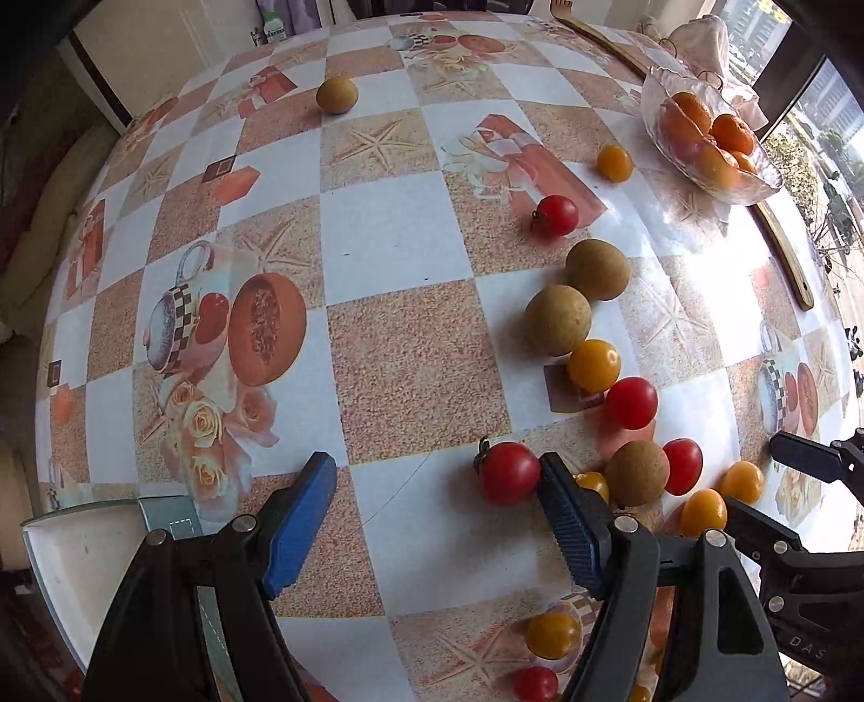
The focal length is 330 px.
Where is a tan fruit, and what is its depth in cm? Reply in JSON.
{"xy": [559, 310], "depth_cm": 10.7}
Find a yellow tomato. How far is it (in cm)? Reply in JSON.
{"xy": [595, 362], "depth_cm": 11.0}
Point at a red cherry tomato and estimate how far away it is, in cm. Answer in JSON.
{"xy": [682, 452], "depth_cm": 10.1}
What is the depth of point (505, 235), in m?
0.138
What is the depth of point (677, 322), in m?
0.130
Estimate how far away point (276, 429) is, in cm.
12.1
